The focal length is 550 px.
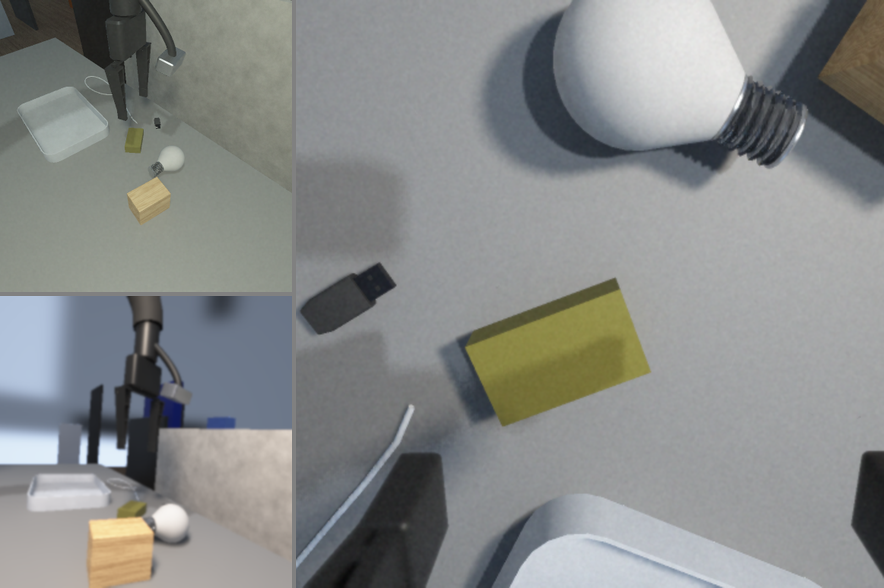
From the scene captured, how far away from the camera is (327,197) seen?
8.92 inches

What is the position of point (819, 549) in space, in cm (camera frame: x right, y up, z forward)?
(11.8, -13.2, 28.1)

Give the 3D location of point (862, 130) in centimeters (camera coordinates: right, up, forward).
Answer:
(11.4, 6.8, 22.8)

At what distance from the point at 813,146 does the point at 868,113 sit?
0.082ft

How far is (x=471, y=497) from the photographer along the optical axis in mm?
265

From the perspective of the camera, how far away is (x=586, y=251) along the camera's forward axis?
0.237m

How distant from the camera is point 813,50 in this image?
8.64 inches

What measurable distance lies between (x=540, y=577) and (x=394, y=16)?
260 mm

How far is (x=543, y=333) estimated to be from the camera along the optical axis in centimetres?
22.3

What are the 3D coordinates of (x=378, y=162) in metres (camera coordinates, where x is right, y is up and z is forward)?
(-0.085, 0.053, 0.224)

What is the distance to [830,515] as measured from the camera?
0.276m

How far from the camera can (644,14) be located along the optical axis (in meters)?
0.161

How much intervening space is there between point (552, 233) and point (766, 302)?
0.101 metres

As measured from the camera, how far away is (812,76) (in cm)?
22.2

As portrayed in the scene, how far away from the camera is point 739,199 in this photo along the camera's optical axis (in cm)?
23.4

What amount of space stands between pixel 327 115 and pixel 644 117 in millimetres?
129
